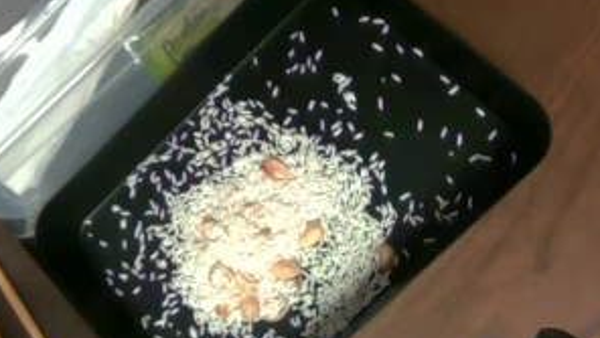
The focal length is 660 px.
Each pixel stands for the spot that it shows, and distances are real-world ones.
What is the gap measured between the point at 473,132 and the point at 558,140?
0.044 meters

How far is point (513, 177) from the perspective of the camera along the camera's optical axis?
0.393 m

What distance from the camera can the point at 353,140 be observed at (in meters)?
0.412

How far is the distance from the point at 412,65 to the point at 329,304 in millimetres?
152

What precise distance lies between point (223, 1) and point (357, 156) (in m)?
0.126

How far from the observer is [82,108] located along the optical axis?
386mm

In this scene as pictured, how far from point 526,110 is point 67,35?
30.7cm

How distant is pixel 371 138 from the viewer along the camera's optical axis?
16.16 inches

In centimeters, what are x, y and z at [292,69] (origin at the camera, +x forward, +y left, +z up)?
(42.9, 0.6, 6.4)

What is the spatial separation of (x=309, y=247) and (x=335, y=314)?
4.2cm

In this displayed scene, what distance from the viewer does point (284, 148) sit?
1.379ft

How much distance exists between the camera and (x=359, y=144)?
1.350 feet

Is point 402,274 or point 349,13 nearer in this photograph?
point 402,274

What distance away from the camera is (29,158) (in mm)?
391

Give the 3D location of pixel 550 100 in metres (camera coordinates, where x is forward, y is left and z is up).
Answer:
(0.397, -0.139, 0.040)

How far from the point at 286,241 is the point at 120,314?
12.2 centimetres

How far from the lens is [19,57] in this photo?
0.471 meters

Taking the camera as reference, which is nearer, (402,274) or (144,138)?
(402,274)

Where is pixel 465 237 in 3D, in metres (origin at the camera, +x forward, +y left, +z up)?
(0.393, -0.091, -0.038)

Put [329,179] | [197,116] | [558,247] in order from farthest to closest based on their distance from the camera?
[197,116] → [329,179] → [558,247]

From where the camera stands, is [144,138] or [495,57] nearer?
[495,57]

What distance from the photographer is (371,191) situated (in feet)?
1.329

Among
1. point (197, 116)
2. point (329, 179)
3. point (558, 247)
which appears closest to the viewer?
point (558, 247)
